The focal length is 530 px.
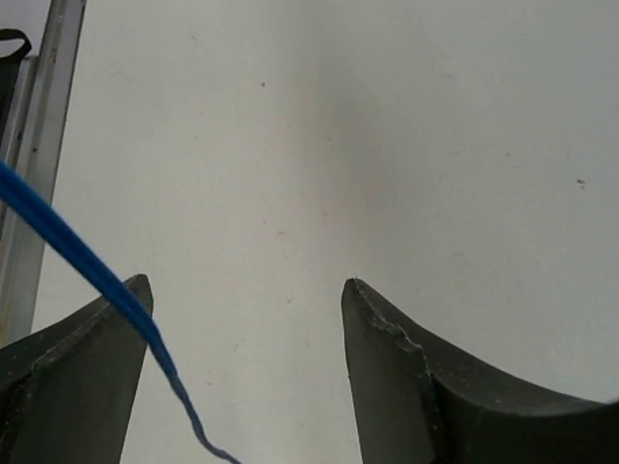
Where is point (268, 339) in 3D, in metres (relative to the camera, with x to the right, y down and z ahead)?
(-0.031, 0.081, 0.402)

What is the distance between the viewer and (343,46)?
0.627 metres

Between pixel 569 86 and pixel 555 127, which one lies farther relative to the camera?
pixel 569 86

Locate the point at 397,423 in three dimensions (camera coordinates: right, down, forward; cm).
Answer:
(1.5, 3.3, 9.4)

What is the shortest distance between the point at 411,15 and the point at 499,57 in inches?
4.85

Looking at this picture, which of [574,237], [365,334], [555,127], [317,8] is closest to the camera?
[365,334]

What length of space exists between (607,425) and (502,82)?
617 millimetres

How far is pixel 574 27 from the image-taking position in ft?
2.219

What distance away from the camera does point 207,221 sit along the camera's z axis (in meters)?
0.464

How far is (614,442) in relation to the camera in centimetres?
4.5

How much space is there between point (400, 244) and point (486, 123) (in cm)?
18.8

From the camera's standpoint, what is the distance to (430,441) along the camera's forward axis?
0.077m

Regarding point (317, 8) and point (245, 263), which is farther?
point (317, 8)

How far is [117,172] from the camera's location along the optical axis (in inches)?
19.34

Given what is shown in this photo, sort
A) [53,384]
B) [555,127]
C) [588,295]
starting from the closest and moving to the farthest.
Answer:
[53,384] < [588,295] < [555,127]

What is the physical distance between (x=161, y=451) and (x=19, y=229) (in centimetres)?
24.1

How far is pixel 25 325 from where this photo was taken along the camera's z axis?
0.396m

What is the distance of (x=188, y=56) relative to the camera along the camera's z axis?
602mm

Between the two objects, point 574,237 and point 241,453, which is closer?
point 241,453

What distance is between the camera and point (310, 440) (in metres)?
0.360

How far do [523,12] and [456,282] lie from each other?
428 mm

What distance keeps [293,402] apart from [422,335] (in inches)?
11.33

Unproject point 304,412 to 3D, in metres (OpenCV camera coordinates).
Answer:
(-0.004, 0.126, 0.371)
